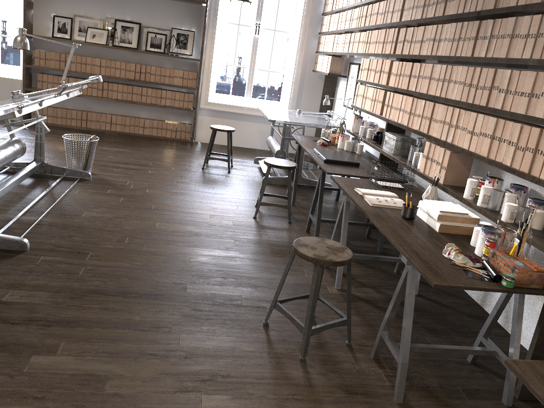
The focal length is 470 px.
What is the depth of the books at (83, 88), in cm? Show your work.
Endpoints: (79, 78), (86, 94)
True size ≈ 26.2 cm
Apparent size = √((86 - 79)² + (94 - 78)²) = 17 px
Depth = focal length × true size / apparent size = 470 × 26.2 / 17 = 724.4 cm
